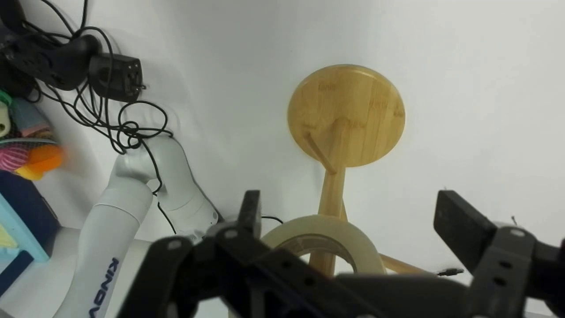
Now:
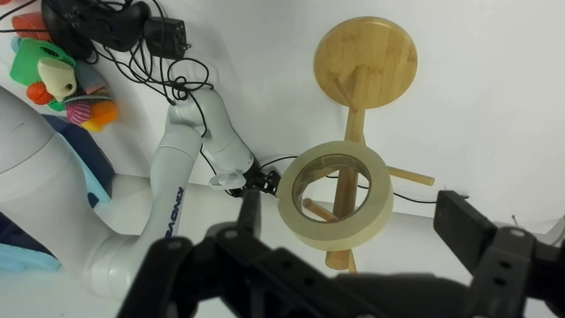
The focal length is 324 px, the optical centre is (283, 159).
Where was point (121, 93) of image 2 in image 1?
[68, 136]
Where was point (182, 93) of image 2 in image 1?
[133, 141]
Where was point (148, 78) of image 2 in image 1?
[97, 122]
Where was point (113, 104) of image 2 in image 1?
[57, 149]
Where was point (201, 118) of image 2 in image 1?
[154, 170]
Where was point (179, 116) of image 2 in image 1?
[129, 167]
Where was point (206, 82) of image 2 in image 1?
[164, 129]
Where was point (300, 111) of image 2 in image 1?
[272, 166]
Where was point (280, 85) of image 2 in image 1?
[249, 136]
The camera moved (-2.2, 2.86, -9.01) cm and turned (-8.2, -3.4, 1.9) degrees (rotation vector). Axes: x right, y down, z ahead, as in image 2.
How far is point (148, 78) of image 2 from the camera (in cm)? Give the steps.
Same point in image 1: (97, 122)
Lens distortion: small
Without the rotation = (97, 122) rotated by (8.2, 3.4, -1.9) degrees = (116, 82)
Disparity in x = 116 - 148 = -32 px
Pixels from centre = 116 - 283 = -167 px
Depth = (focal length · move right - pixels from centre · move ahead) / disparity = (324 · (-2.2) - (-167) · (-9.01)) / (-32) = (-712.8 - 1504.67) / (-32) = -2217.47 / (-32) = 69.3 cm
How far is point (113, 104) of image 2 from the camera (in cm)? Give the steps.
Same point in image 1: (57, 149)
Lens distortion: small
Without the rotation = (57, 149) rotated by (8.2, 3.4, -1.9) degrees = (81, 110)
Disparity in x = 81 - 113 = -32 px
Pixels from centre = 81 - 283 = -202 px
Depth = (focal length · move right - pixels from centre · move ahead) / disparity = (324 · (-2.2) - (-202) · (-9.01)) / (-32) = (-712.8 - 1820.02) / (-32) = -2532.82 / (-32) = 79.2 cm
